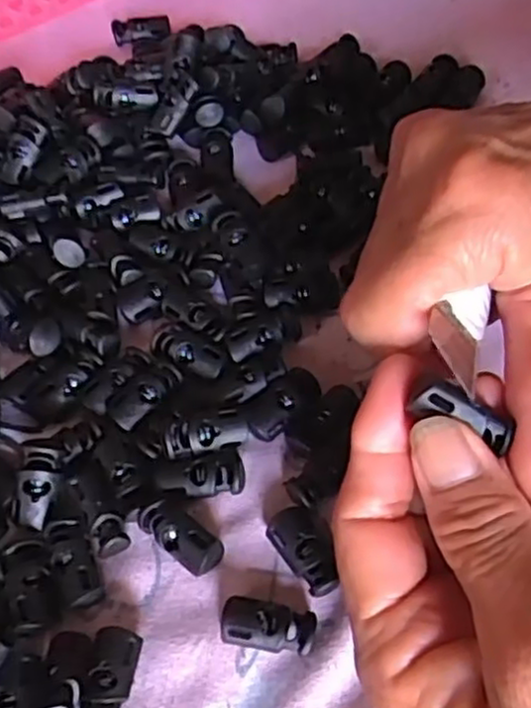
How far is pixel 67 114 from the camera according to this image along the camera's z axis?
318 mm

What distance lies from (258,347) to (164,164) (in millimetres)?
103

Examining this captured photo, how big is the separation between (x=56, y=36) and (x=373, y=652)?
1.041 feet

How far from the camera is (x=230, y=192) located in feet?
0.971

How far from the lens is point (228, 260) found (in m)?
0.273

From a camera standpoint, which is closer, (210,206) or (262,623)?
(262,623)

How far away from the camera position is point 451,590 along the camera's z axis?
176mm

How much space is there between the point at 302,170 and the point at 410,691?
0.683 ft

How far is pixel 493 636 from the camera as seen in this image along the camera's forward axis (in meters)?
0.147

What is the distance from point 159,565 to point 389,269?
4.63 inches

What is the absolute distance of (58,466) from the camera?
234 mm

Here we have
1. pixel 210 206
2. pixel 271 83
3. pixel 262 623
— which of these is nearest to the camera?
pixel 262 623

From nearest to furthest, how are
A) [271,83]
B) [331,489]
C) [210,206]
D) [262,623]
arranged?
[262,623] < [331,489] < [210,206] < [271,83]

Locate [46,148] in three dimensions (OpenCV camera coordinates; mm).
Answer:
(-86, -82, 302)

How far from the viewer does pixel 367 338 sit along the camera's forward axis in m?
0.192

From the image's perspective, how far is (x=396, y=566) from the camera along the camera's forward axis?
0.176 m

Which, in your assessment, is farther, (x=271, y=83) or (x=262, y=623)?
(x=271, y=83)

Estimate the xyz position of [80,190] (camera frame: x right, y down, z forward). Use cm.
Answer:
(-7.2, -6.5, 30.1)

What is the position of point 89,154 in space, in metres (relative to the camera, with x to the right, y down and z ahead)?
(-0.070, -0.081, 0.306)

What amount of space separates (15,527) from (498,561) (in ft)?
0.499

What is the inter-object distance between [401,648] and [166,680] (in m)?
0.079

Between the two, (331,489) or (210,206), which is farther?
(210,206)

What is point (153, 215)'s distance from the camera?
299 mm
